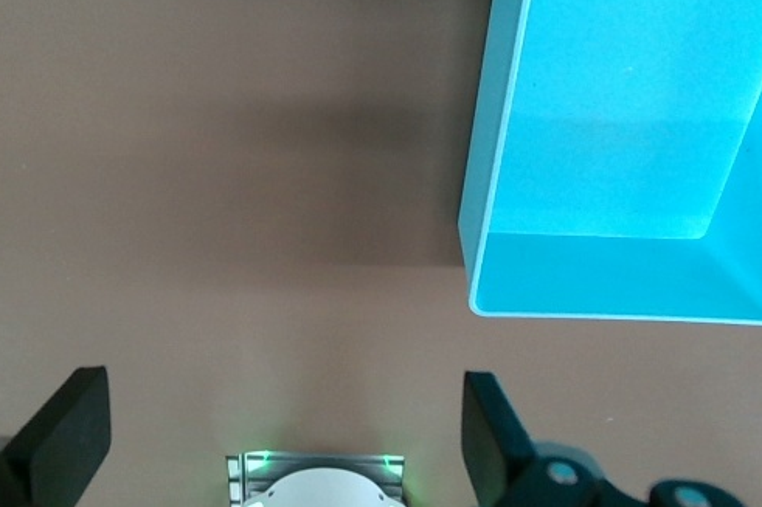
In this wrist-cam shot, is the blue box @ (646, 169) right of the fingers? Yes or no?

Yes

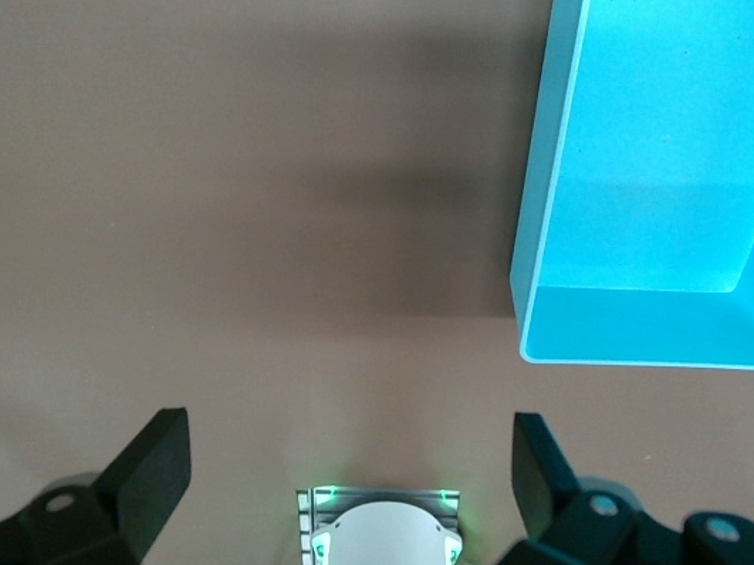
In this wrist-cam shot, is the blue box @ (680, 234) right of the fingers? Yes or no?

Yes

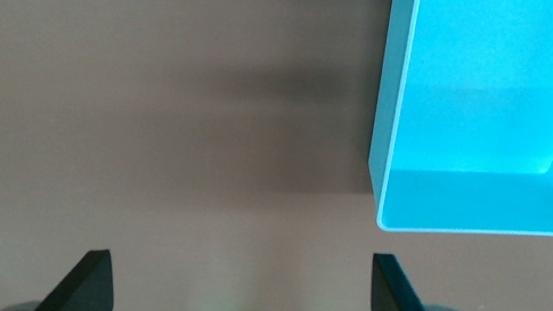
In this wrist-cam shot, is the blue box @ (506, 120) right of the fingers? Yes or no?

Yes

